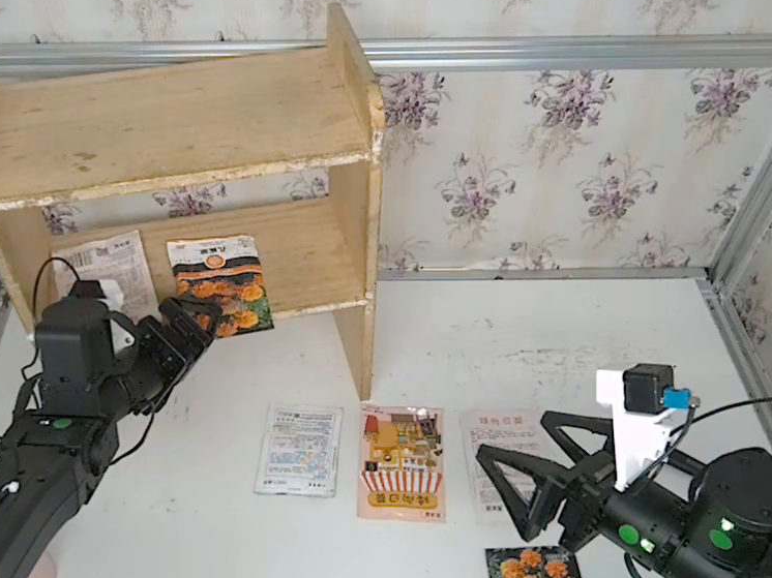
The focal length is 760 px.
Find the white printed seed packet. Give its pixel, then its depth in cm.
(302, 443), 102.7 cm
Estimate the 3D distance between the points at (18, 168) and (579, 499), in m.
0.59
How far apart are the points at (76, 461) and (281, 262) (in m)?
0.43
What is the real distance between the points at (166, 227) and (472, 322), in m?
0.48
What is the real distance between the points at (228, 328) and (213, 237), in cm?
16.0
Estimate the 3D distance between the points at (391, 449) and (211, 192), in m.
0.48
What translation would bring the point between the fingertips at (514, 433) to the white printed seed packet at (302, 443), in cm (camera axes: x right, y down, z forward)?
-19.9, 5.7, 38.1
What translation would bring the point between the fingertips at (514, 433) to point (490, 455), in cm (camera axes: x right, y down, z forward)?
-3.0, 1.2, -4.2
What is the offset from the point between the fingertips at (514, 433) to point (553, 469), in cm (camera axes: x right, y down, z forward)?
0.5, 1.5, -9.6
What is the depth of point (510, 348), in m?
1.13
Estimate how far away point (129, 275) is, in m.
0.93
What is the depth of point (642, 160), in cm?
112.8
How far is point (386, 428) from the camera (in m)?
1.04
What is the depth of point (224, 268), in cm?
93.6
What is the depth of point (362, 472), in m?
1.00
